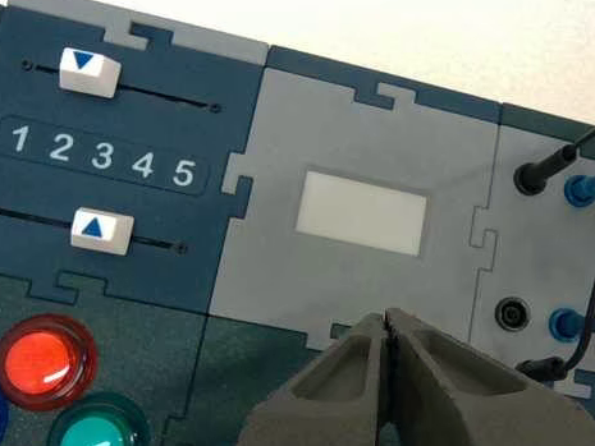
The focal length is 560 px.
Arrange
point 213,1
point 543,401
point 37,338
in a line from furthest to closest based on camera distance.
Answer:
point 213,1, point 37,338, point 543,401

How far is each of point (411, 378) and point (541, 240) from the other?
132 mm

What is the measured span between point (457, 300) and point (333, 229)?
0.181ft

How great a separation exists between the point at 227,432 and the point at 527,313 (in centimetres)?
12.0

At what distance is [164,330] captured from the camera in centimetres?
19.9

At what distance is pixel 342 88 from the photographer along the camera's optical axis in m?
0.220

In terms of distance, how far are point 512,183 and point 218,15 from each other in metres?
0.186

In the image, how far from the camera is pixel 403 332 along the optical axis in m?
0.118

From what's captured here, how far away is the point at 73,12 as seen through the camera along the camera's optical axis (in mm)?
218

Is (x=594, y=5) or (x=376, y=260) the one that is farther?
(x=594, y=5)

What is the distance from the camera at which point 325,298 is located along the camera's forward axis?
20.5cm

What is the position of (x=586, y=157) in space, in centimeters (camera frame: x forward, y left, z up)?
(22.2, -12.1, 2.8)

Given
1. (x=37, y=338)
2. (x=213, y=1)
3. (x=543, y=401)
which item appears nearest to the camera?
(x=543, y=401)

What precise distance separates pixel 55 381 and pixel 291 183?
10.4 cm

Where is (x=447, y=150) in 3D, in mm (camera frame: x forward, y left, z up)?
(219, -60, 29)

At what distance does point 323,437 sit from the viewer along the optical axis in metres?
0.075

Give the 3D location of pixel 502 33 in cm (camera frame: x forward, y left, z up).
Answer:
(31.7, -12.0, 11.1)

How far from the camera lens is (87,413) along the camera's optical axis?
0.185 metres

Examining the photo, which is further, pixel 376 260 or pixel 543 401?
pixel 376 260

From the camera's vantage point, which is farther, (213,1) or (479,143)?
(213,1)

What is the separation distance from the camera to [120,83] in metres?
0.214

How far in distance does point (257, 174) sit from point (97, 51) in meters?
0.075

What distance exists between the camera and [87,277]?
20.1cm
